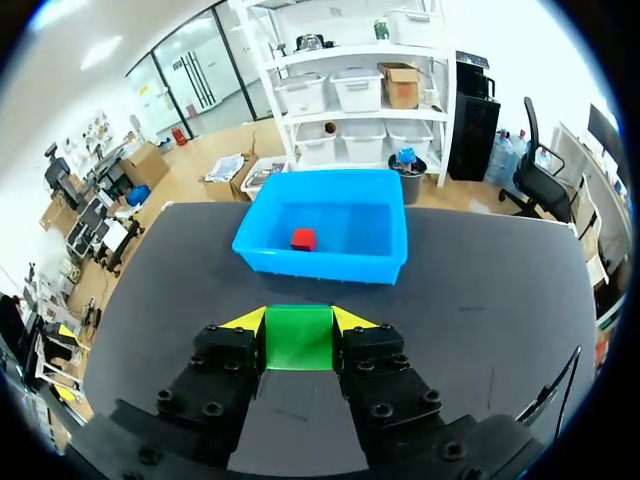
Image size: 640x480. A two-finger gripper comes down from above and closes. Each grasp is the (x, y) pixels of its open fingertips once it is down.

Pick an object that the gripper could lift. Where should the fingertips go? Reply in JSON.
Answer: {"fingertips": [[320, 286], [326, 251]]}

